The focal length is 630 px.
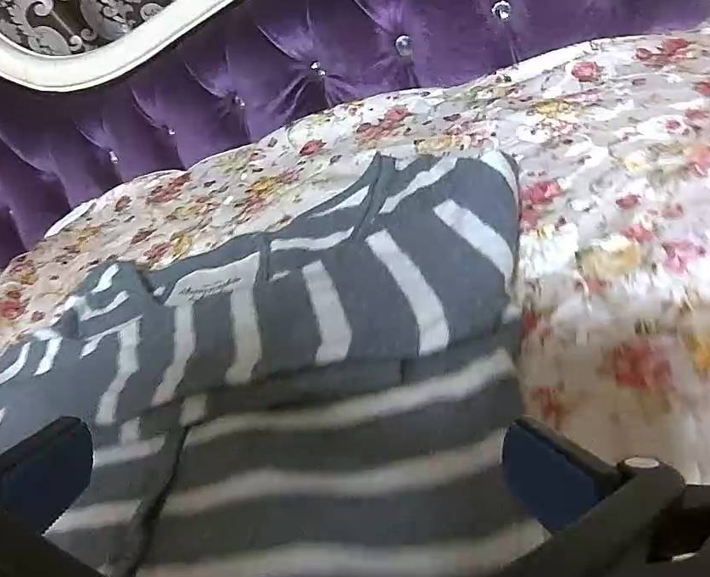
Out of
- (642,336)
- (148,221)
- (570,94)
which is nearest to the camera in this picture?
(642,336)

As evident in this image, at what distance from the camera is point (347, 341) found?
0.929 feet

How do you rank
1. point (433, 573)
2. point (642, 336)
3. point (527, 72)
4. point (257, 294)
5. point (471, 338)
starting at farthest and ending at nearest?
point (527, 72), point (257, 294), point (471, 338), point (642, 336), point (433, 573)

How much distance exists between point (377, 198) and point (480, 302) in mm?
145

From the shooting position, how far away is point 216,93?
605 millimetres

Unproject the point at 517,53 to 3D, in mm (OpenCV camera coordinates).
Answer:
(142, -200, 505)

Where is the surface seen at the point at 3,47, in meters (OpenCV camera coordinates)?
(-0.438, -0.306, 0.668)

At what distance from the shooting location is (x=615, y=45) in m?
0.442

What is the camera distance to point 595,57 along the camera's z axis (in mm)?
443

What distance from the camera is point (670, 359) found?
221mm

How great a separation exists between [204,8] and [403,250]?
0.403 m

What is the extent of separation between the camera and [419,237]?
0.340 metres

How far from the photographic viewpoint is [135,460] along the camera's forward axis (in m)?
0.288

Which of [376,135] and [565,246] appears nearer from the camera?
[565,246]

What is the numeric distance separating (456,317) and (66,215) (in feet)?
2.020

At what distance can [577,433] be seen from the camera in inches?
8.53

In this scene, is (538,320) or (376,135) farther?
(376,135)

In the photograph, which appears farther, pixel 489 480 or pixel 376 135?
pixel 376 135

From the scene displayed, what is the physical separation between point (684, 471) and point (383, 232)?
0.216m

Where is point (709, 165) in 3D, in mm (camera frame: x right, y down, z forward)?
(187, -63, 291)

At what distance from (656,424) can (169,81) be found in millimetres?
578

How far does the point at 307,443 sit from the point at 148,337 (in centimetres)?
14.1

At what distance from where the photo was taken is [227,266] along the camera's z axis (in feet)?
1.383
